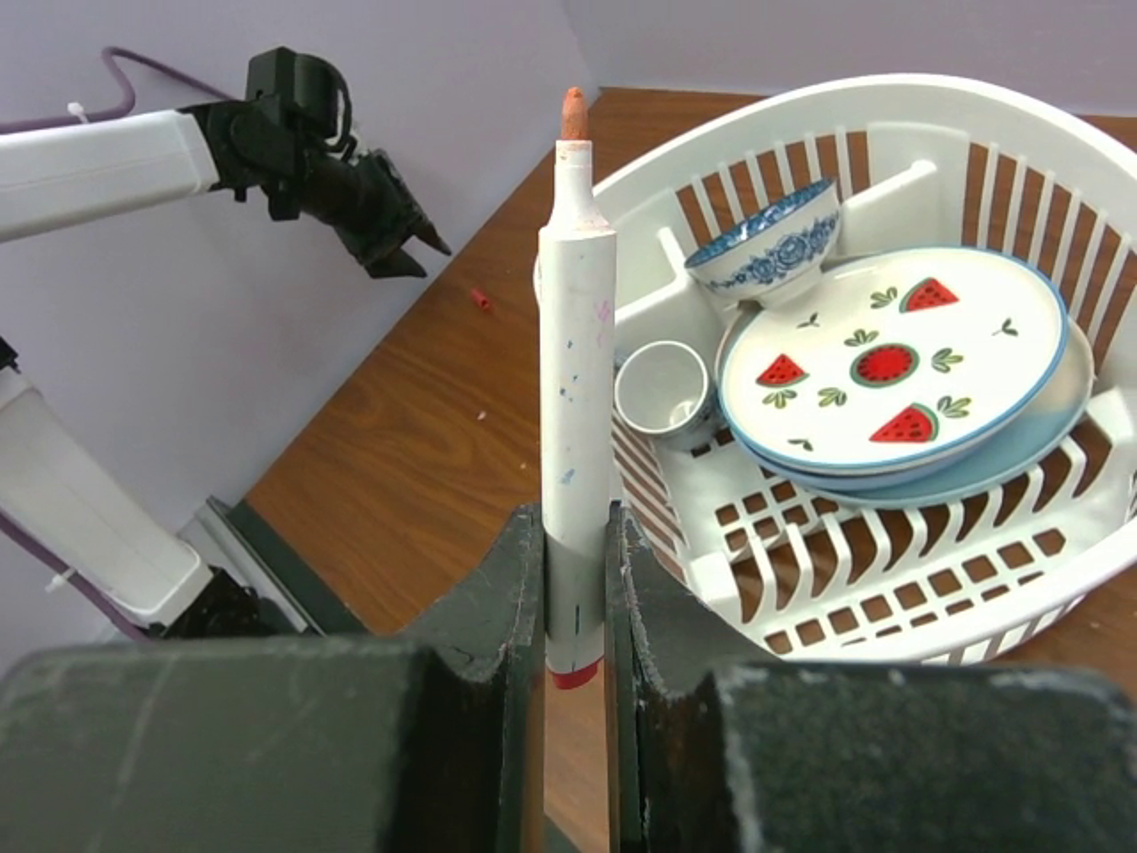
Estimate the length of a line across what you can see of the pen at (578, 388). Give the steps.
Actual size ~ 1.2 cm
Edge pixels: (540, 388), (612, 388)
Size in pixels = 612 - 540 = 72 px
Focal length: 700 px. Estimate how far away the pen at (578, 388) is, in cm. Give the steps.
Distance from the camera = focal length * actual size / size in pixels = 700 * 1.2 / 72 = 11.7 cm
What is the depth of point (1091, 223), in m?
0.414
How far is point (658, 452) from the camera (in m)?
0.544
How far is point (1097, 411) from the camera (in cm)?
40.2
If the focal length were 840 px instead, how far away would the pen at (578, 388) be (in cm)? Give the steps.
Distance from the camera = focal length * actual size / size in pixels = 840 * 1.2 / 72 = 14.0 cm
